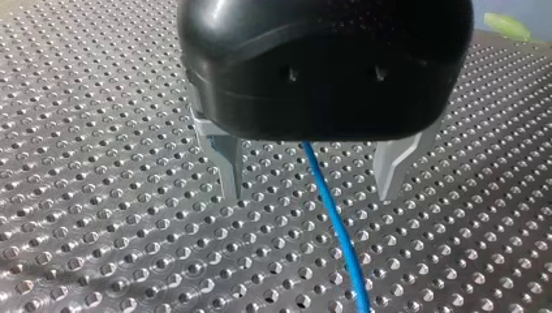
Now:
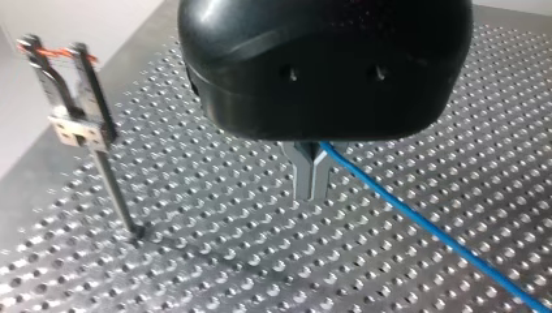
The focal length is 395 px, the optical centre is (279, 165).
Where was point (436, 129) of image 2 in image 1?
hidden
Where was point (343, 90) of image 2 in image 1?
on the gripper
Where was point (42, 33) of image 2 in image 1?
out of view
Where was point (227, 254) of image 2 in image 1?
out of view
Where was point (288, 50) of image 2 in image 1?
on the gripper
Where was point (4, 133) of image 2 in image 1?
out of view
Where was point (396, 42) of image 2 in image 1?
on the gripper
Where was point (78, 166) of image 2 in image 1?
out of view
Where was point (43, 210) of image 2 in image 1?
out of view
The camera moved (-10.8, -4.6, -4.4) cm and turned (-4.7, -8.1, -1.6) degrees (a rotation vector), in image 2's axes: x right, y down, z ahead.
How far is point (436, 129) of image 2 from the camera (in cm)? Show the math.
In image 1: hidden, so can't triangulate
Estimated depth ≈ 42.6 cm
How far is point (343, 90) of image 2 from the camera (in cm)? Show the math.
In image 1: it moves with the camera, so can't triangulate
Estimated depth ≈ 8.3 cm
